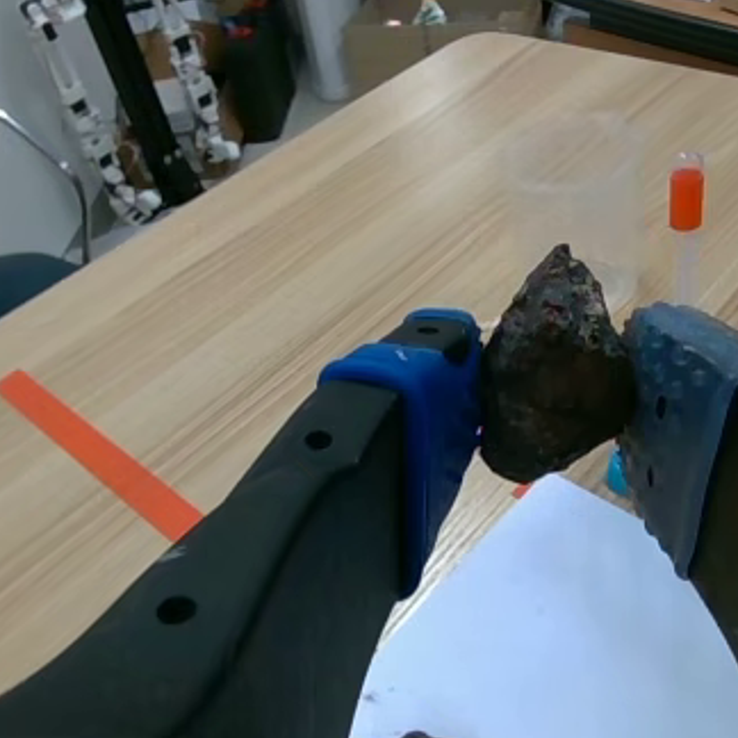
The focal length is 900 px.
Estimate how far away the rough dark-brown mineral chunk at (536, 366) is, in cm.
14.4
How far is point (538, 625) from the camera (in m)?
0.369
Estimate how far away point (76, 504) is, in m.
0.459
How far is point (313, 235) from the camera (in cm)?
61.9
